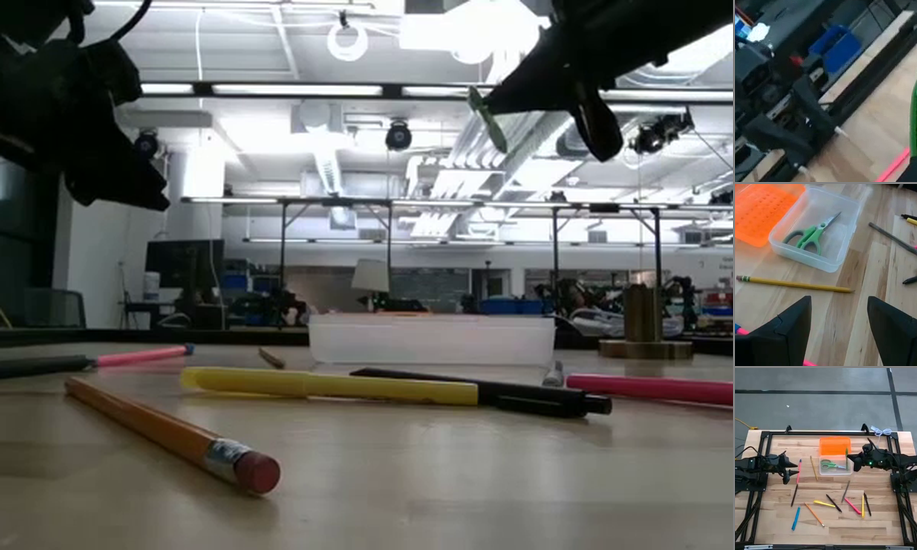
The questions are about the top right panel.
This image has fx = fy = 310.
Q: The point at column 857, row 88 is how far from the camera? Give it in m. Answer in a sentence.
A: The point at column 857, row 88 has a depth from the camera of 0.709 m.
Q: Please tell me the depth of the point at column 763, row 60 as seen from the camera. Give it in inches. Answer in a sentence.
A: From where the picture was taken, the point at column 763, row 60 is about 15.4 in away.
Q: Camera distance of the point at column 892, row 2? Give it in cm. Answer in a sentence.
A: The camera sees the point at column 892, row 2 at a depth of 278.8 cm.
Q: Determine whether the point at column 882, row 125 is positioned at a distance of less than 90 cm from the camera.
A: Yes.
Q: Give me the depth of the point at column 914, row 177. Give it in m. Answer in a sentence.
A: From the viewpoint of this photo, the point at column 914, row 177 is 0.079 m away.
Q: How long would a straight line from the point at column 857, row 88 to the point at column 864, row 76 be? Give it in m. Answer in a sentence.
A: The 3D distance between the point at column 857, row 88 and the point at column 864, row 76 comes to 0.037 m.
